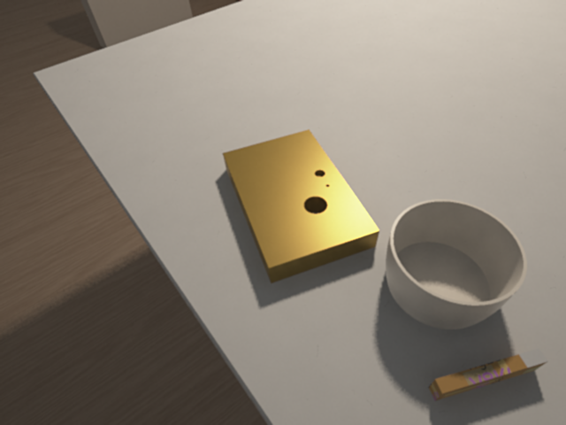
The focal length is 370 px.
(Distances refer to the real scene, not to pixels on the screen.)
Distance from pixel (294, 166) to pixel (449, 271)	0.194 m
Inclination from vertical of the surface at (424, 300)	1°
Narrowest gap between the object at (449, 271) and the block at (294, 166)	0.014 m
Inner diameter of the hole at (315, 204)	0.025 m
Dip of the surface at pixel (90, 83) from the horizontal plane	0°
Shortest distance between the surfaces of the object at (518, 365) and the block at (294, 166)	0.132 m
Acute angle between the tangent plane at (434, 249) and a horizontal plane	0°
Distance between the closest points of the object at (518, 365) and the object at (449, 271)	0.031 m
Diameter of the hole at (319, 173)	0.012 m
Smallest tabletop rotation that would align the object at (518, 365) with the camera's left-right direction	14°
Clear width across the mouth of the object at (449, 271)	0.100 m
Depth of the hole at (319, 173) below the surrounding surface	0.006 m
